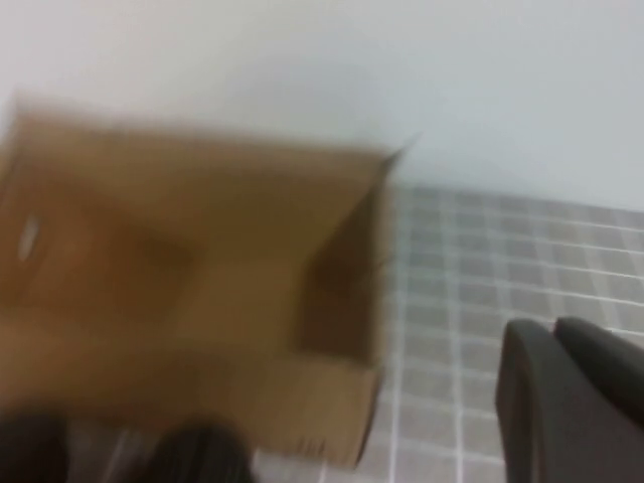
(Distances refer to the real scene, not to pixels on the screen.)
> Distance, point column 74, row 200 to point column 367, row 418?
~13.0 inches
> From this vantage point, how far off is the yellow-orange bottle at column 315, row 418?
no yellow-orange bottle in this image
> Where in the image can you see the box?
column 201, row 262
> Work out how far point column 277, row 27 is from the camera's viewpoint.
~22.2 inches
